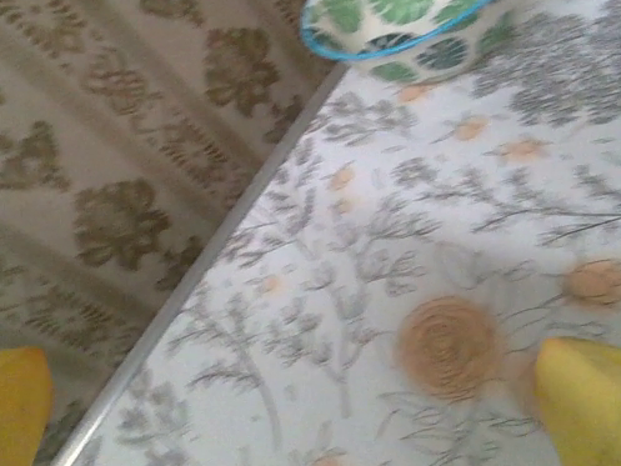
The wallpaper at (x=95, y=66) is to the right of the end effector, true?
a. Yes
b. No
b
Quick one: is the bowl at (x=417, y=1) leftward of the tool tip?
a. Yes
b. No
b
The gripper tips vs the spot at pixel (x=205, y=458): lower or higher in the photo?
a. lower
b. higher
b
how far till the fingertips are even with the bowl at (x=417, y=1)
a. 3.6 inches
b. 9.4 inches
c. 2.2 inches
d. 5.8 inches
b
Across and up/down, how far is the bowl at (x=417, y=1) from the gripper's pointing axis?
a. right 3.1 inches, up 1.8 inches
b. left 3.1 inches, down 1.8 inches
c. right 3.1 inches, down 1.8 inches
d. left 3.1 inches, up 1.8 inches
a
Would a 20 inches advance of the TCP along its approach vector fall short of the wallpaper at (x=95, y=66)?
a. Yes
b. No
b
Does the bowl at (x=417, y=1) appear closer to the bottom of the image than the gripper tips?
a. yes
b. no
b
